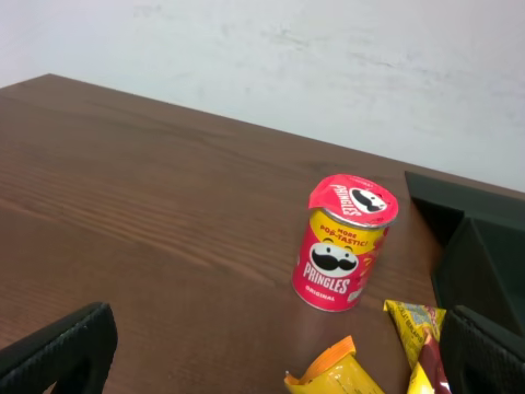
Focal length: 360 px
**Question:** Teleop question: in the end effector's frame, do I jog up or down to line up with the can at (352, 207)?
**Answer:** down

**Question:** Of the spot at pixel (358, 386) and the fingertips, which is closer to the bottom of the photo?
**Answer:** The spot at pixel (358, 386)

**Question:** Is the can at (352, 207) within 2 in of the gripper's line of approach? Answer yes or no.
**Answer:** No

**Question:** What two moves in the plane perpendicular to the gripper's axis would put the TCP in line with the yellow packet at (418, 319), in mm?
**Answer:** right 115, down 140

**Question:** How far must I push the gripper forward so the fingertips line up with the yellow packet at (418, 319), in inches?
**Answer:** 5.6

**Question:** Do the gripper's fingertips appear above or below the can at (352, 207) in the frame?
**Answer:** Below

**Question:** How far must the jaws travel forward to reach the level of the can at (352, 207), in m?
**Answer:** 0.172

